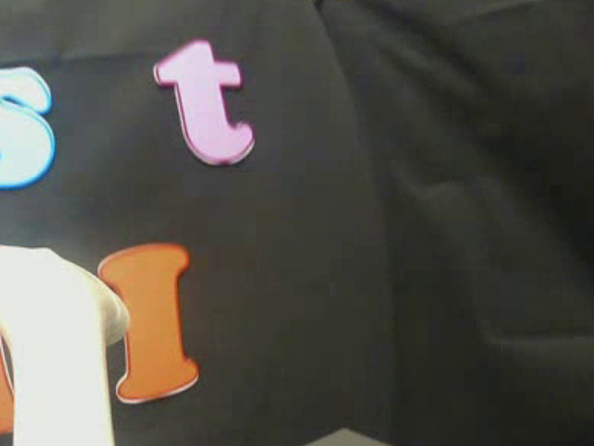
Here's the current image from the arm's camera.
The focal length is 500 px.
Operator: Distance of the point at column 310, row 104 from the lens (cm)?
Robot: 125.2 centimeters
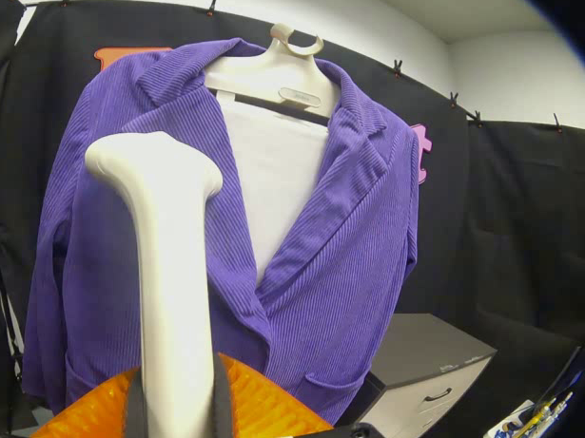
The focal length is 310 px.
Operator: Distance of the white panel at column 273, row 180 from the lens (cm)?
Robot: 32.0 centimeters
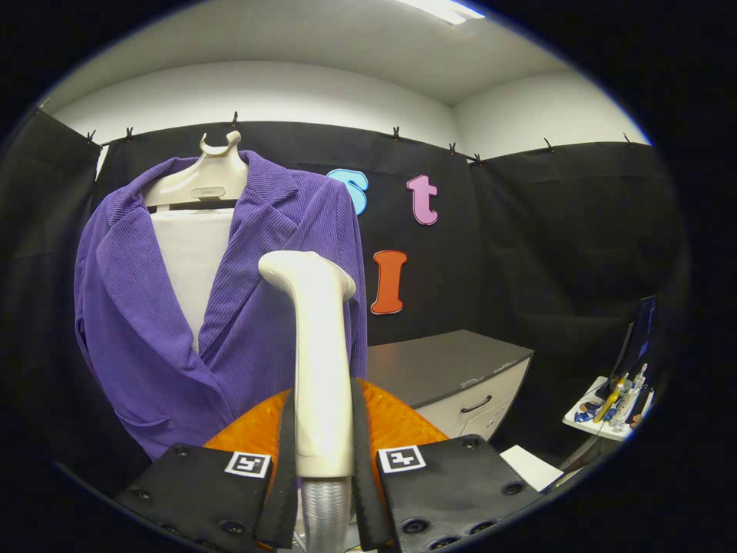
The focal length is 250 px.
Operator: Distance of the purple corduroy jacket at column 151, row 307 from the lens (cm)?
Robot: 21.2 centimeters
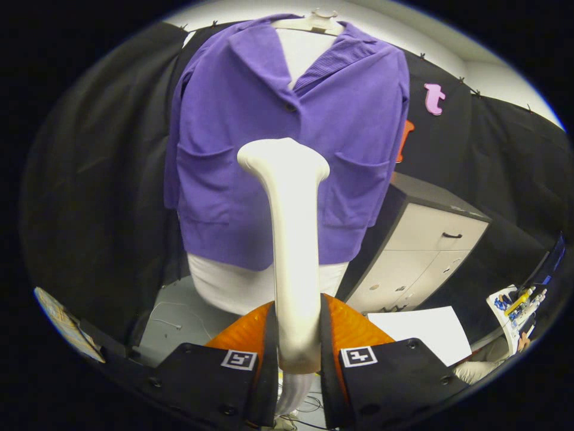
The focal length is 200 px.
Operator: Distance of the white sheet at column 427, row 333 from the lens (cm)?
Robot: 49.0 centimeters
